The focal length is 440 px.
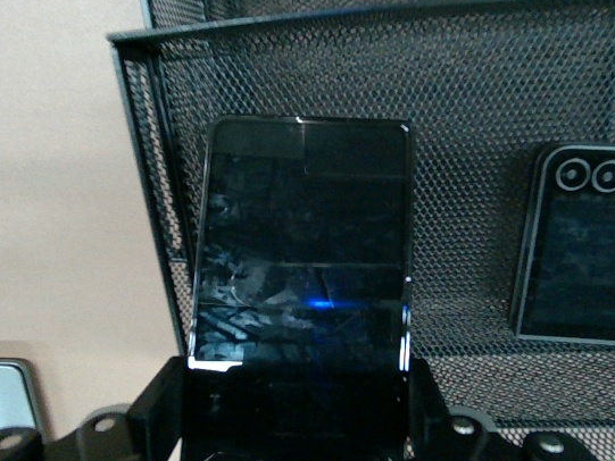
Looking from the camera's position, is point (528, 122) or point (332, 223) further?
point (528, 122)

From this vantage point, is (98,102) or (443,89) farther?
(98,102)

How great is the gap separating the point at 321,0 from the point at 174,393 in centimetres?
24.2

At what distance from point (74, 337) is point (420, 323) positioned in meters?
0.290

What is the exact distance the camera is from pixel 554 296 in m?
0.176

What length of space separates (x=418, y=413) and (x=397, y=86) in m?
0.188

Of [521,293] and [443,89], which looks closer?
[521,293]

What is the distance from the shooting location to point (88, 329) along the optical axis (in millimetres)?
382

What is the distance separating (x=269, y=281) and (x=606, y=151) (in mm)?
132

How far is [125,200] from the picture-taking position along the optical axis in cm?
33.9

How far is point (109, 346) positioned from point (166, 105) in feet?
0.911

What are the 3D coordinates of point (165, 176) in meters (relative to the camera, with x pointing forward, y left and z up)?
(0.182, 0.058, 0.022)

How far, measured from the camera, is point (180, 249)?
0.644 feet

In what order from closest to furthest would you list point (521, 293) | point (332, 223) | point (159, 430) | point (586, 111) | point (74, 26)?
1. point (159, 430)
2. point (332, 223)
3. point (521, 293)
4. point (586, 111)
5. point (74, 26)

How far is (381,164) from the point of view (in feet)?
0.497

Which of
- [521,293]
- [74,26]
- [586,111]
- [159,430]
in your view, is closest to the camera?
[159,430]

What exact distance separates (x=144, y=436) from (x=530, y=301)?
150mm

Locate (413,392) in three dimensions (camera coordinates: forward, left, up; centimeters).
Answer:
(13.3, -3.2, -4.9)

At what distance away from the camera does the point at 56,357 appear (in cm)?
39.6

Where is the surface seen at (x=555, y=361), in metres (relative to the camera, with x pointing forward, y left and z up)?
(0.265, -0.153, -0.081)

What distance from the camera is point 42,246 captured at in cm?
36.1

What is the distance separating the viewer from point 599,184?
15.9 cm

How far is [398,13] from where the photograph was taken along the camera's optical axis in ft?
0.463
